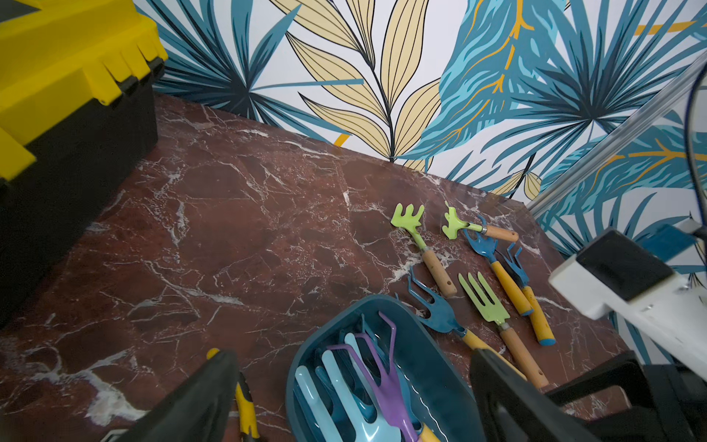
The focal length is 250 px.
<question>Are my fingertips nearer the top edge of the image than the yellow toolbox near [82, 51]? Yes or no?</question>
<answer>no</answer>
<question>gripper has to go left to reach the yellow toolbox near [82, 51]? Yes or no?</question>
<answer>yes</answer>
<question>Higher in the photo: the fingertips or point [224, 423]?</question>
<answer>the fingertips</answer>
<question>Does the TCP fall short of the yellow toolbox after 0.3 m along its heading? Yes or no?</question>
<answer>no</answer>
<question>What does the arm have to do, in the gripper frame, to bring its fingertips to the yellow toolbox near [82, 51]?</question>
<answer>left by 0.227 m, up by 0.113 m, forward by 0.183 m</answer>
